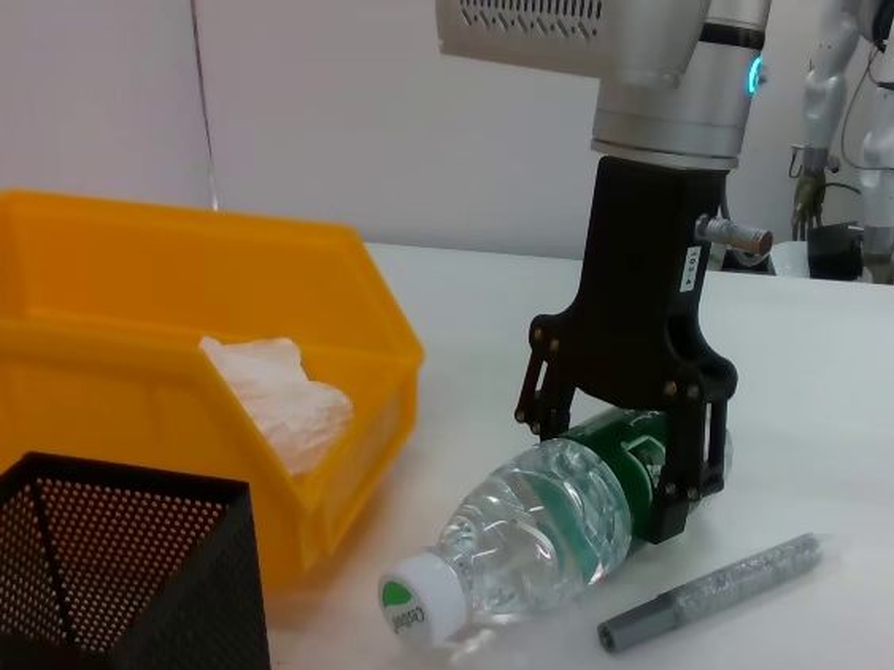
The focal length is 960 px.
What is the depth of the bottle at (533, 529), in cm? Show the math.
Real size ≈ 5.7 cm
Opposite edges: (494, 470), (576, 594)
Size in the image = √((576 - 494)² + (594 - 470)²) = 149 px
Distance = focal length × real size / size in the image = 960 × 5.7 / 149 = 36.7 cm
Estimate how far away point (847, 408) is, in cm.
55.9
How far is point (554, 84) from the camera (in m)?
0.726
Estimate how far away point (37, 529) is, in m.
0.296
